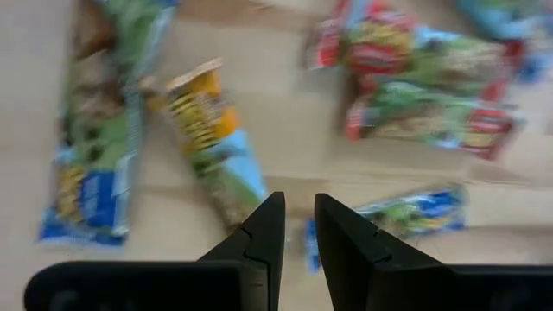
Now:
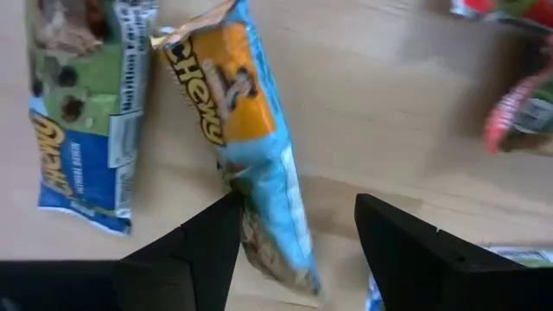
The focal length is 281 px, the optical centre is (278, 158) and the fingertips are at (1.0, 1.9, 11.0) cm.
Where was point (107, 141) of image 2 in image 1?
[114, 175]
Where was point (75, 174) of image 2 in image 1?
[91, 200]
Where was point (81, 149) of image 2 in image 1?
[99, 181]
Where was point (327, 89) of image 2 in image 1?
[256, 116]
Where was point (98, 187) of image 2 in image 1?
[106, 210]
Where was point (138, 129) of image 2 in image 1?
[134, 165]
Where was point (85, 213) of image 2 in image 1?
[85, 236]
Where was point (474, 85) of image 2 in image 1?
[336, 104]
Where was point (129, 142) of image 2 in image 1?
[130, 174]
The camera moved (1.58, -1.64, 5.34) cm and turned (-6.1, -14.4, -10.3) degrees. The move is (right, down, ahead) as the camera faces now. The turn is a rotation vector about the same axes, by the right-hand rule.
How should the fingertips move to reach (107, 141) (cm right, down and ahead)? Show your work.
In image 1: (114, 175)
Lens distortion: small
With the camera's turn undone = (114, 175) rotated by (6.1, 14.4, 10.3) degrees = (200, 124)
Parallax in x = 200 - 107 = 93 px
Pixels from centre = 200 - 278 = -78 px
Depth = (focal length * move right - pixels from centre * move ahead) / parallax = (281 * 1.58 - (-78) * 5.34) / 93 = (443.98 - (-416.52)) / 93 = 860.5 / 93 = 9.3 cm
Right of the camera = (x - centre x) * depth / focal length = (107 - 278) * 9.3 / 281 = -5.7 cm
Down from the camera = (y - centre y) * depth / focal length = (141 - 158) * 9.3 / 281 = -0.6 cm
Offset = (right, down, depth) - fingertips = (-5.7, -0.6, 9.3) - (1.0, 1.9, 11.0) = (-6.7, -2.5, -1.7) cm
Between the fingers? no
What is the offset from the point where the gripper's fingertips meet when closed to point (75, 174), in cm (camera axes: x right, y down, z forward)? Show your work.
In image 1: (91, 200)
Lens distortion: small
With the camera's turn undone = (91, 200) rotated by (6.1, 14.4, 10.3) degrees = (179, 143)
Parallax in x = 179 - 75 = 104 px
Pixels from centre = 179 - 278 = -99 px
Depth = (focal length * move right - pixels from centre * move ahead) / parallax = (281 * 1.58 - (-99) * 5.34) / 104 = (443.98 - (-528.66)) / 104 = 972.64 / 104 = 9.4 cm
Right of the camera = (x - centre x) * depth / focal length = (75 - 278) * 9.4 / 281 = -6.8 cm
Down from the camera = (y - centre y) * depth / focal length = (174 - 158) * 9.4 / 281 = 0.5 cm
Offset = (right, down, depth) - fingertips = (-6.8, 0.5, 9.4) - (1.0, 1.9, 11.0) = (-7.8, -1.4, -1.6) cm
Between the fingers? no
